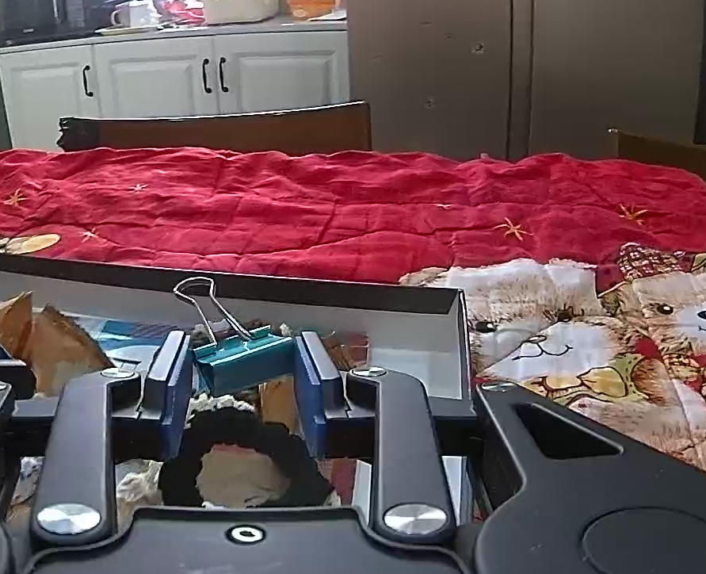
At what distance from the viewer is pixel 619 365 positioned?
0.31m

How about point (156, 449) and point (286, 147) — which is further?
point (286, 147)

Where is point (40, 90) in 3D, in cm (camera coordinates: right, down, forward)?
(-111.8, -69.5, 182.8)

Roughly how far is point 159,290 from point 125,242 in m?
0.14

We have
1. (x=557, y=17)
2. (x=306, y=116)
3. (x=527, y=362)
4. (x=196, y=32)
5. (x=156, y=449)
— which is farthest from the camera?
(x=196, y=32)

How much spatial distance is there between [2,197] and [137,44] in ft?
4.67

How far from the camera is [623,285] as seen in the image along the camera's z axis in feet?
1.24

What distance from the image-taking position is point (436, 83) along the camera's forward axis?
1.33 metres

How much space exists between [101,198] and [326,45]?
1.32 meters

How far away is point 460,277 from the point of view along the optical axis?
1.299 ft

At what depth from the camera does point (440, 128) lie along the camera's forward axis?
54.38 inches

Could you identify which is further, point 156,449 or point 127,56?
point 127,56

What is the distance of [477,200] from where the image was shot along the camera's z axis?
1.666ft

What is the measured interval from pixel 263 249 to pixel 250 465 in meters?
0.23

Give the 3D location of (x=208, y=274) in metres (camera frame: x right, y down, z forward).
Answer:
(-0.083, -0.007, 0.333)

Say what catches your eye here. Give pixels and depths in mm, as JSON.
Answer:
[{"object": "teal binder clip", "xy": [244, 365], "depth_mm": 127}]

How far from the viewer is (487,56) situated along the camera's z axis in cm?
128.4

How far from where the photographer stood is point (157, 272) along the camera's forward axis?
0.34 m
